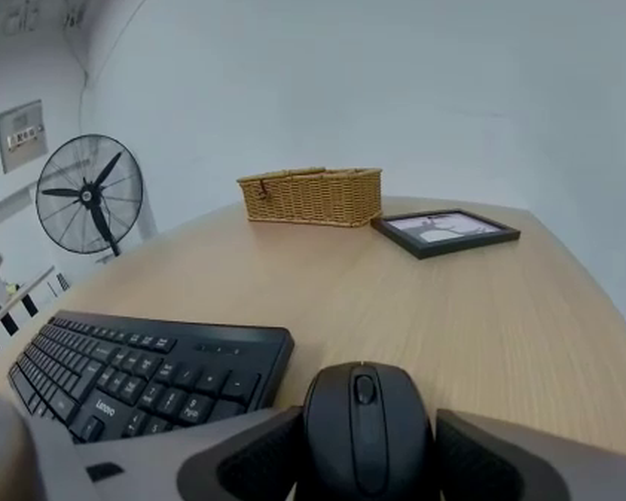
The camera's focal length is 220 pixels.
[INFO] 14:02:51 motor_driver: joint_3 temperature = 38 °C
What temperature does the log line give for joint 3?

38 °C

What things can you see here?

I can see a keyboard, a computer mouse, a wicker basket, a picture frame, a table and a fan.

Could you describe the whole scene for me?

A black keyboard and a dark computer mouse are in the foreground at a light wood table, with the mouse between the gripper's dark fingers. Farther back on the table are a woven basket and a dark picture frame lying flat. Behind it all is a pale wall, with a black fan standing off to the left.

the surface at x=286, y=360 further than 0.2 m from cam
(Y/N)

N.

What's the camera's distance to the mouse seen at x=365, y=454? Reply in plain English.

0.065 m, roughly.

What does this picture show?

It shows a gripper's view of a light wood table with a mouse, a keyboard, a wicker basket and a framed picture, and a fan in the background.

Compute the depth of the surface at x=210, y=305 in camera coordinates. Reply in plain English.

It's about 0.243 m away.

